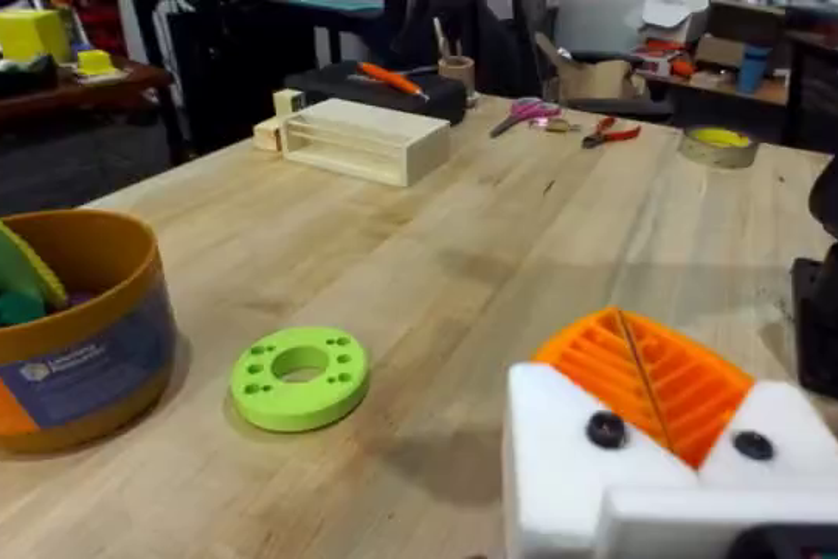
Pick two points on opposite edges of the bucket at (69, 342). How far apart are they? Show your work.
Physical size ≈ 15.4 cm
Opposite edges: (84, 210), (84, 441)
Apparent size = 441 - 210 = 231 px
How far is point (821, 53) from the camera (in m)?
1.401
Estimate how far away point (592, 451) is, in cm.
10.6
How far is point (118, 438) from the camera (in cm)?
34.4
